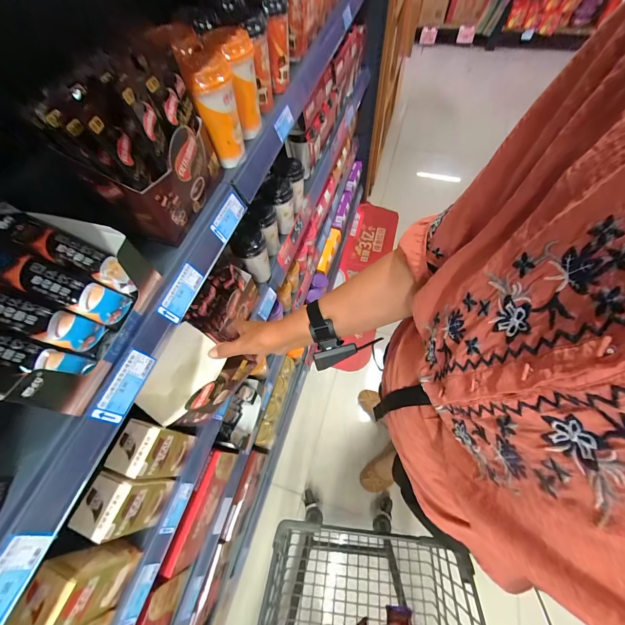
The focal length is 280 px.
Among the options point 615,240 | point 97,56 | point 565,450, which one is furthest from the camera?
point 97,56

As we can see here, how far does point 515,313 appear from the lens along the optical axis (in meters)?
0.19

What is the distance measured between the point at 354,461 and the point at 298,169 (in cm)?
118.9

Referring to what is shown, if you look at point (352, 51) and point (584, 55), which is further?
point (352, 51)

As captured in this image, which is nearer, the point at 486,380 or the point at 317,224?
the point at 486,380

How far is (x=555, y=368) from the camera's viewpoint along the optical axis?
0.509 feet

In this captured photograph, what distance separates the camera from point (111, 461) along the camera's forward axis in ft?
1.39

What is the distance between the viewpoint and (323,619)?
65.6 centimetres

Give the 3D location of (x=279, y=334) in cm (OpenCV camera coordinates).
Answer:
(-5.2, 3.4, 43.8)

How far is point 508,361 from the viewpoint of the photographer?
19.0cm

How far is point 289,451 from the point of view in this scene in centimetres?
123.9

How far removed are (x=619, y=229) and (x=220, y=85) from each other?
47.6cm

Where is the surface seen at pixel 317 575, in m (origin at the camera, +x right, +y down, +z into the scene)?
(0.012, 0.633, 0.682)

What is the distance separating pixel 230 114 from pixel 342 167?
39.69 inches

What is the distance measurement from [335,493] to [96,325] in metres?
1.17

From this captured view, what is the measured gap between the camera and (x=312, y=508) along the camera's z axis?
1028 mm

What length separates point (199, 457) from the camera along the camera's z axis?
1.948ft

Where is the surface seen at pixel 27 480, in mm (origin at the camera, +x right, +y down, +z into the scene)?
(-279, 164, 276)

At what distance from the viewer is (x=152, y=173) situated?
34.8 cm

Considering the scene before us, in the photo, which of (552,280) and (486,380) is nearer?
(552,280)

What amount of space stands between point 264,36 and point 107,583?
0.93 metres

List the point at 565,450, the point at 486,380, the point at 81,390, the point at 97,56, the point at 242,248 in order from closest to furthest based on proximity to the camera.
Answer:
the point at 565,450, the point at 486,380, the point at 81,390, the point at 97,56, the point at 242,248

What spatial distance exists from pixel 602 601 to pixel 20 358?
494mm
